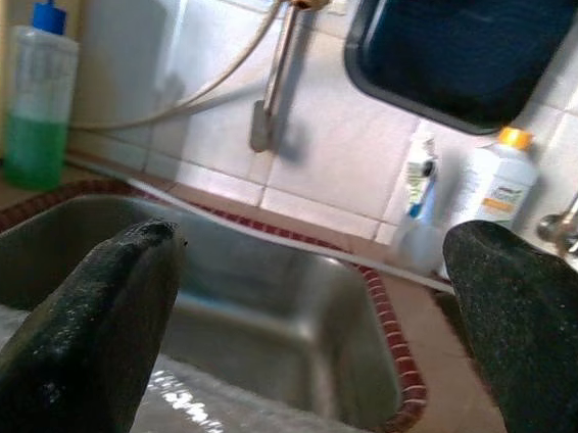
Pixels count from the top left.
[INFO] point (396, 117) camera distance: 60.6 centimeters.
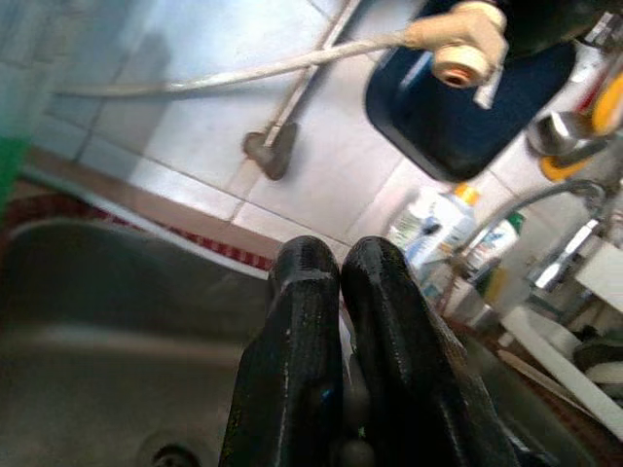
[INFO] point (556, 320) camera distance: 100.6 centimeters.
